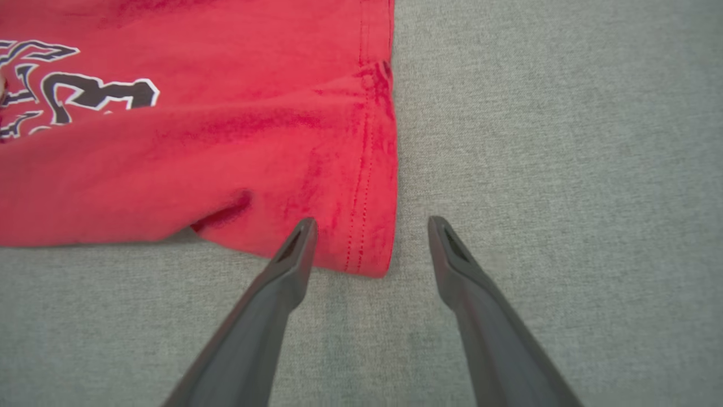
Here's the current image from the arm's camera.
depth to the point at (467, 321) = 72 mm
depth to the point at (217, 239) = 136 mm
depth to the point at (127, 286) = 142 mm
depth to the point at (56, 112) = 159 mm
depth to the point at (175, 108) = 142 mm
